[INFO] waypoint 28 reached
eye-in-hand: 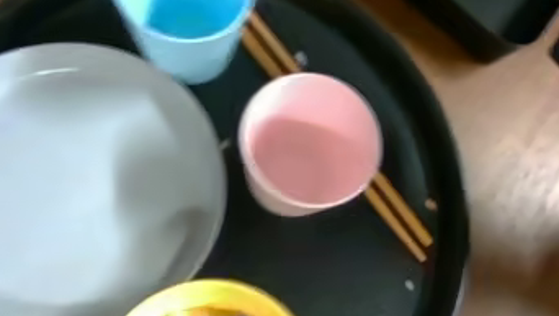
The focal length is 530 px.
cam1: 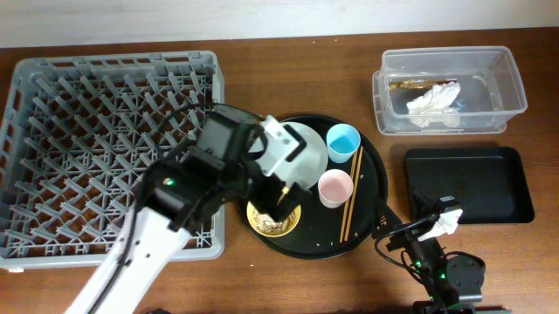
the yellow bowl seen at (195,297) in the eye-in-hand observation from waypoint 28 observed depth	31.5cm.
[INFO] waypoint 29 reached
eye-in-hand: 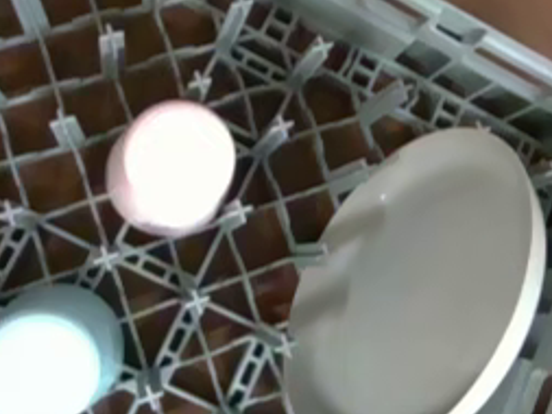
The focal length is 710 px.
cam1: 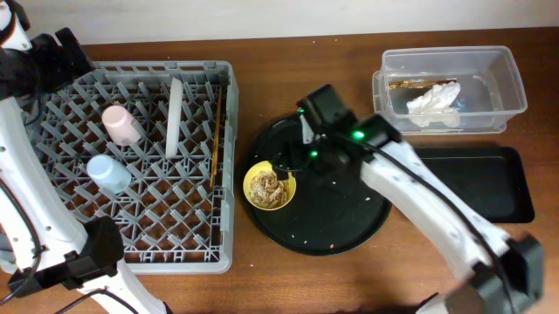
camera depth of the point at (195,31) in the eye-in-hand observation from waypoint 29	46.8cm.
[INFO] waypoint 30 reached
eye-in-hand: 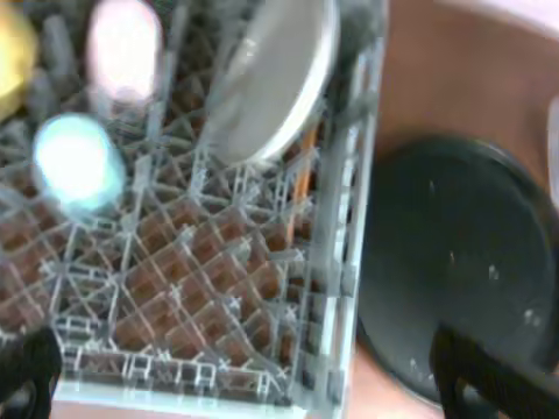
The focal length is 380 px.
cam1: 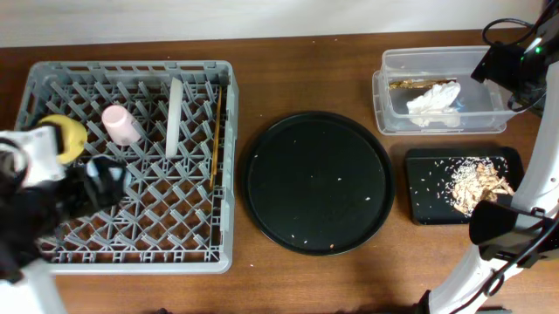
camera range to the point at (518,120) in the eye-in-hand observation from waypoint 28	40.7cm.
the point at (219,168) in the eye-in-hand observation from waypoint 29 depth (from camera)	36.7cm.
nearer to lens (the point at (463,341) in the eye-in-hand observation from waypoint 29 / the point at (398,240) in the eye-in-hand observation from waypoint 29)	The point at (463,341) in the eye-in-hand observation from waypoint 29.
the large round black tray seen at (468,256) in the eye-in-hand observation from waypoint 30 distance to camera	53.7cm.
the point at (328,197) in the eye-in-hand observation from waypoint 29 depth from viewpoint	47.5cm.
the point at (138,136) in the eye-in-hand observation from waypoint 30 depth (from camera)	40.3cm.
